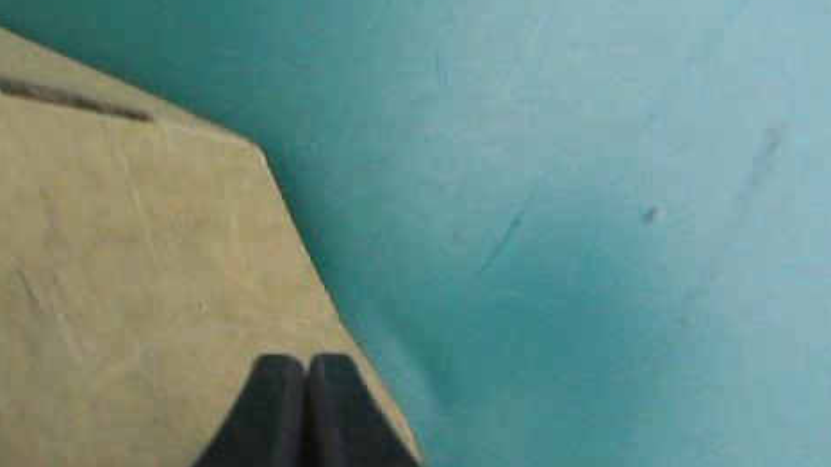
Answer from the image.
find the forward offset of the teal-green cover located at (x=584, y=68) from the fingertips along the approach axis
=> Approximately 15.9cm.
Would the tool's pointing direction hit within 4cm of the teal-green cover located at (x=584, y=68)? Yes or no?
=> No.
